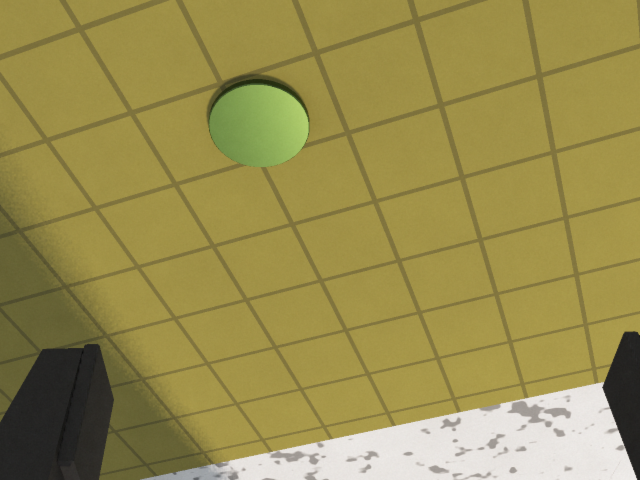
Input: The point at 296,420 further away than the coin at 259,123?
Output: yes
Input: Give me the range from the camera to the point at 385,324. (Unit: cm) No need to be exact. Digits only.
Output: 21
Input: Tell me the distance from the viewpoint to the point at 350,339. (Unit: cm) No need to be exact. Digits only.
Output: 21
